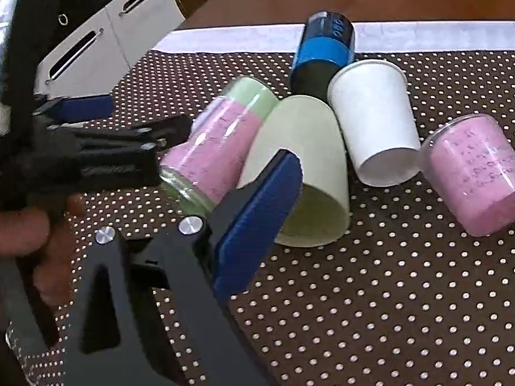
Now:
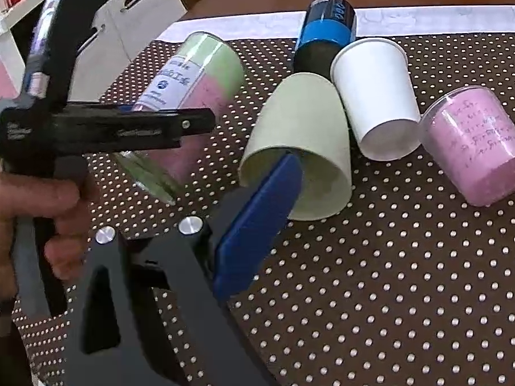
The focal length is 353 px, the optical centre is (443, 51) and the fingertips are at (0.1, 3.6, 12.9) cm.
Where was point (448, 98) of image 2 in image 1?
[449, 127]
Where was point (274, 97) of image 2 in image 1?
[269, 121]
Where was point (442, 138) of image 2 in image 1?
[442, 167]
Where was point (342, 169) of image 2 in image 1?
[339, 201]
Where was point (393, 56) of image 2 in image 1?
[392, 79]
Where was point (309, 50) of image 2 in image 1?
[307, 70]
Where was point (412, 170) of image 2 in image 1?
[410, 197]
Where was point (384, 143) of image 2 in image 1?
[383, 170]
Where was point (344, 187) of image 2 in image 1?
[342, 216]
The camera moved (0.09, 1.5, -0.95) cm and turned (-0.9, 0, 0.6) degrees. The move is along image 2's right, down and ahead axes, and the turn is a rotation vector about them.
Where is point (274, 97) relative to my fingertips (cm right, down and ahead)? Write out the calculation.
In image 1: (269, 121)
Lens distortion: too large to triangulate
Depth ~ 24.7 cm
Right of the camera ~ -13.0 cm
Down from the camera ~ 3.5 cm
From the fingertips = (right, down, depth) - fingertips = (-13.0, 3.5, 24.7) - (0.1, 3.6, 12.9) = (-13.1, -0.1, 11.8) cm
Would the fingertips close on that exact spot? no
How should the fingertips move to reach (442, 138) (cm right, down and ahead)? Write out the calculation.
In image 1: (442, 167)
Lens distortion: too large to triangulate
Depth ~ 23.7 cm
Right of the camera ~ 0.0 cm
Down from the camera ~ 6.0 cm
From the fingertips = (right, down, depth) - fingertips = (0.0, 6.0, 23.7) - (0.1, 3.6, 12.9) = (-0.1, 2.4, 10.8) cm
Would the fingertips close on that exact spot? no
